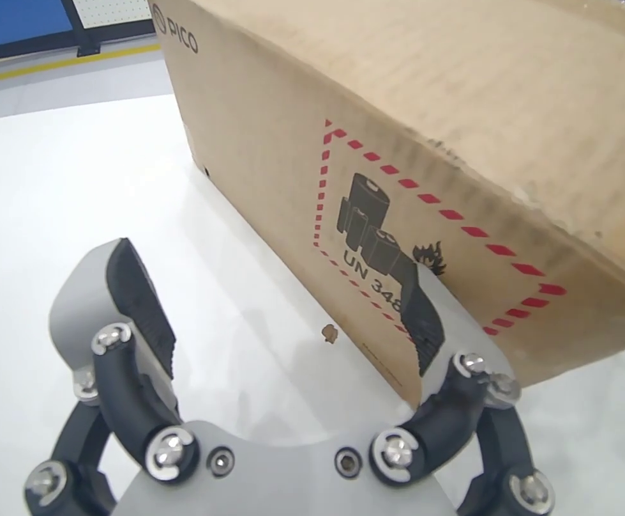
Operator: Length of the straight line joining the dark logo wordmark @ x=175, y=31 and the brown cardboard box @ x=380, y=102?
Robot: 15.0 centimetres
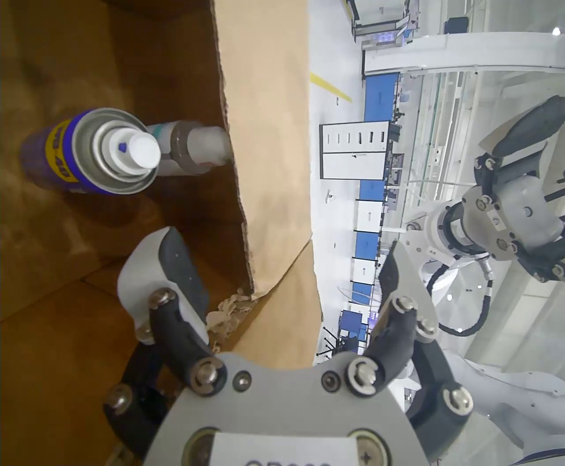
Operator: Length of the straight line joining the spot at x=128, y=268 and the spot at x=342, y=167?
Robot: 309.6 centimetres
